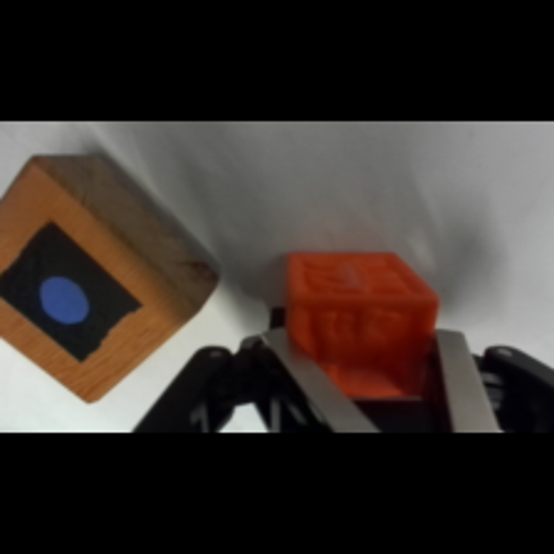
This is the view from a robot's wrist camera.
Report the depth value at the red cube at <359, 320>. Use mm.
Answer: 105 millimetres.
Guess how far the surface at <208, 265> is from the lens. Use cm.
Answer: 15.4 centimetres.
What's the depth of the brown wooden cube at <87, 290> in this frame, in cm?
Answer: 12.6 centimetres.
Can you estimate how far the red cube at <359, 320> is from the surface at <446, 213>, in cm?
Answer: 7.5 centimetres.
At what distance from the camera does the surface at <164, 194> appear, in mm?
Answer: 146 millimetres.
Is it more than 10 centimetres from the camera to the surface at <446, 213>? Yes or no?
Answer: Yes.
